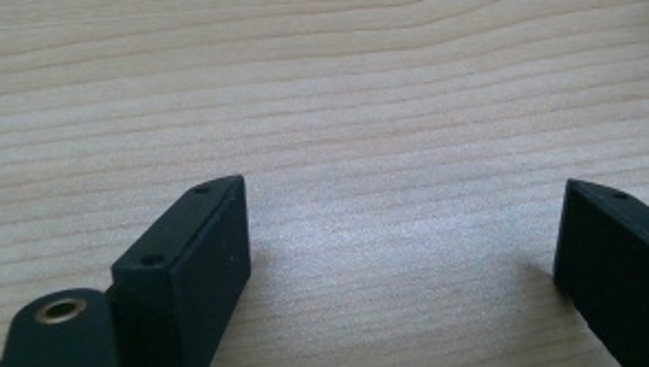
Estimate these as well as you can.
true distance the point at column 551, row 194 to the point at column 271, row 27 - 9.3 cm
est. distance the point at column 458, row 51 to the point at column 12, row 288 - 12.9 cm
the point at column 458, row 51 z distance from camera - 13.8 cm
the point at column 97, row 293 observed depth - 6.9 cm
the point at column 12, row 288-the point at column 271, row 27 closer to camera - The point at column 12, row 288
